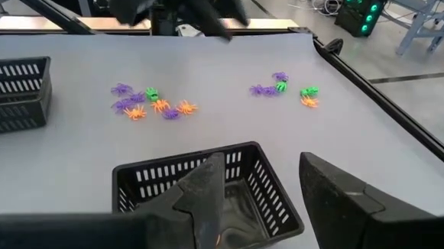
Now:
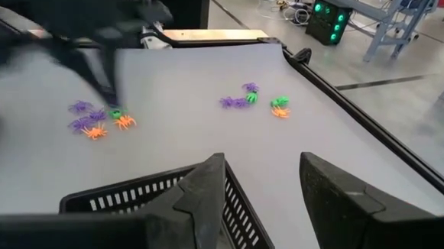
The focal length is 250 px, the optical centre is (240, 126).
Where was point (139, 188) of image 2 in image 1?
[178, 164]
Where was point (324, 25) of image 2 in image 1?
[355, 16]
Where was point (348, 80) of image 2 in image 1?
[378, 74]
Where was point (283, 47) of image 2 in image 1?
[314, 37]
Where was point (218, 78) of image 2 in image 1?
[248, 66]
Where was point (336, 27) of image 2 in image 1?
[368, 17]
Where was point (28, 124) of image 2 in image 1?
[77, 104]
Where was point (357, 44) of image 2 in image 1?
[390, 36]
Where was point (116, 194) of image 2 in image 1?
[158, 168]
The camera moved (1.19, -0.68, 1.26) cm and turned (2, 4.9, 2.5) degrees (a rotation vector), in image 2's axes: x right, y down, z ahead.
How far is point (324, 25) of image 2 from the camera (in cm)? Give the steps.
Match in image 1: (355, 16)
Lens distortion: small
Without the rotation = (355, 16) rotated by (-2, -4.9, -2.5) degrees = (324, 26)
Shift in y = 26 - 25 = 1 px, too small to triangulate
Estimated depth ≈ 327.9 cm
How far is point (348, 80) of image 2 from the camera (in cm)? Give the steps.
Match in image 1: (378, 74)
Lens distortion: small
Without the rotation = (378, 74) rotated by (-2, -4.9, -2.5) degrees = (348, 80)
Shift in x = 348 - 348 = 0 px, too small to triangulate
Estimated depth ≈ 259.1 cm
